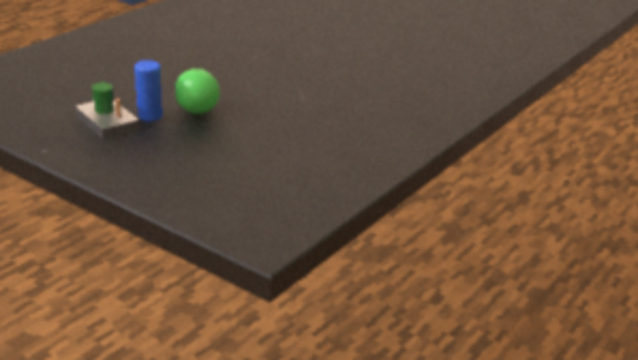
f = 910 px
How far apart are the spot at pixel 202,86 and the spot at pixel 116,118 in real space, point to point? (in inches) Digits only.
3.9
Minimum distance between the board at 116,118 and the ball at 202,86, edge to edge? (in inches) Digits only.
2.1
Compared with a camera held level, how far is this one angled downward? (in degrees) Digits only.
30
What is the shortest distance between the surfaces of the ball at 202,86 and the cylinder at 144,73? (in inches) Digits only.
0.6
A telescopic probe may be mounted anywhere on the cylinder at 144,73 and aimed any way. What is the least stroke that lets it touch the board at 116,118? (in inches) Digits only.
0.5
